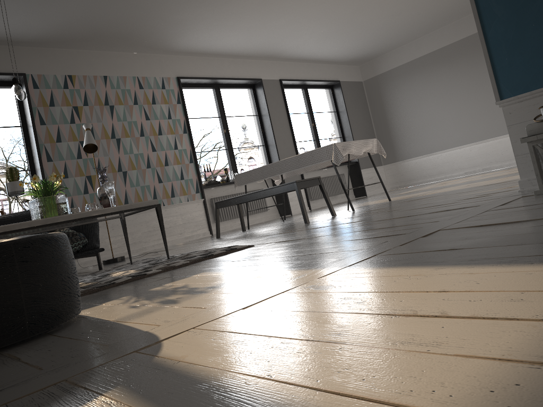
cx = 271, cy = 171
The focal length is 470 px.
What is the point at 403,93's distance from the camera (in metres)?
10.2

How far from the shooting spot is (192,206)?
24.1 ft

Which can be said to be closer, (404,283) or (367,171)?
(404,283)

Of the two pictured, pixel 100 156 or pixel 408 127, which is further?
pixel 408 127

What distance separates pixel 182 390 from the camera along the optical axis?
76cm

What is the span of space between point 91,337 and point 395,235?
1397 millimetres

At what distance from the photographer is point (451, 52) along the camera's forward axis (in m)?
9.33

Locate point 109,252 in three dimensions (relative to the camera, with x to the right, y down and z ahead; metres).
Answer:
(-2.20, 1.10, 6.36)

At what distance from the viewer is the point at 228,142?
8309 mm

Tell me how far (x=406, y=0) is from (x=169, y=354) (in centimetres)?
764

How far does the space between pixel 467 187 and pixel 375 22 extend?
14.5ft

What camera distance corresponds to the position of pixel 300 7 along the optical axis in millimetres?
6889

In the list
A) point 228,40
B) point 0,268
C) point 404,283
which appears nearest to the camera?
point 404,283

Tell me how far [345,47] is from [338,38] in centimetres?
69

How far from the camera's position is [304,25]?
7.64m

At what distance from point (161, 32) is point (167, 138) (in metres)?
1.59

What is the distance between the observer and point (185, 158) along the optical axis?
24.4ft

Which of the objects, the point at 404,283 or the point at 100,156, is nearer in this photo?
the point at 404,283

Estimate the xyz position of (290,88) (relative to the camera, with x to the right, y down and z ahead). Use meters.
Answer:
(0.40, -1.70, 9.65)

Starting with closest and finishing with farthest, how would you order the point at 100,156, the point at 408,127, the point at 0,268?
the point at 0,268 < the point at 100,156 < the point at 408,127

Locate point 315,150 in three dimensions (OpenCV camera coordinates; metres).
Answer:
(0.51, -0.24, 5.40)

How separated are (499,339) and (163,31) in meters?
6.64

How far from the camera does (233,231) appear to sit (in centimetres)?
724
